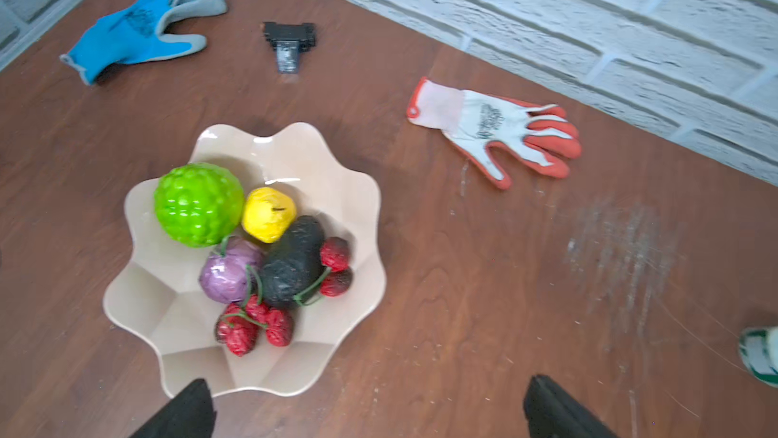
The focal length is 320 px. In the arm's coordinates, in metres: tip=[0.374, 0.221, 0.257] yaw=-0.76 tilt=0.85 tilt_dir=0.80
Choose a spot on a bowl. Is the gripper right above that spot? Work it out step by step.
Bowl: pixel (156, 302)
Spot straight below the gripper: (362, 362)
Gap right in the image ~ -0.195 m
Gap up in the image ~ 0.050 m
Image right, in the arm's axes = (cos(yaw), sin(yaw)) = (cos(-0.76), sin(-0.76)) = (0.725, -0.689)
Image up, in the arm's axes = (-sin(yaw), cos(yaw)) = (0.689, 0.725)
Move = gap right * image right + gap up * image up = -0.195 * (0.725, -0.689) + 0.050 * (0.689, 0.725) = (-0.107, 0.171) m
Target = tip + move = (0.374, 0.221) + (-0.107, 0.171) = (0.267, 0.392) m
Distance to move = sqrt((-0.107)**2 + 0.171**2) = 0.202 m
Lined up (within 0.02 m)? 0.202 >= 0.02, so no
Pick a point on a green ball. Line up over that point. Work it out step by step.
Green ball: pixel (198, 192)
Spot straight below the gripper: (362, 362)
Gap right in the image ~ -0.147 m
Gap up in the image ~ 0.132 m
Image right, in the arm's axes = (cos(yaw), sin(yaw)) = (cos(-0.76), sin(-0.76)) = (0.725, -0.689)
Image up, in the arm's axes = (-sin(yaw), cos(yaw)) = (0.689, 0.725)
Move = gap right * image right + gap up * image up = -0.147 * (0.725, -0.689) + 0.132 * (0.689, 0.725) = (-0.016, 0.197) m
Target = tip + move = (0.374, 0.221) + (-0.016, 0.197) = (0.358, 0.418) m
Distance to move = sqrt((-0.016)**2 + 0.197**2) = 0.198 m
Lined up before the move (within 0.02 m)? 0.198 >= 0.02, so no
